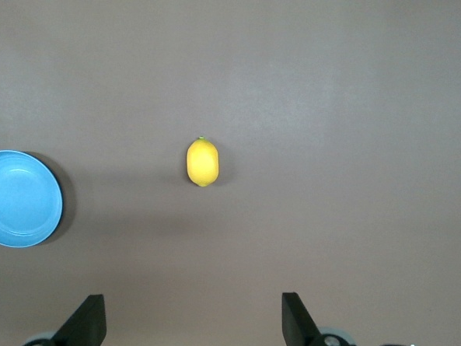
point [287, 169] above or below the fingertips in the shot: Above.
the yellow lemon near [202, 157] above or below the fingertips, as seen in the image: Above.
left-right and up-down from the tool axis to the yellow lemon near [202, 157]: Left: 0.2 in / up: 2.7 in.
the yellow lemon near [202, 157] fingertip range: 15.6 in.
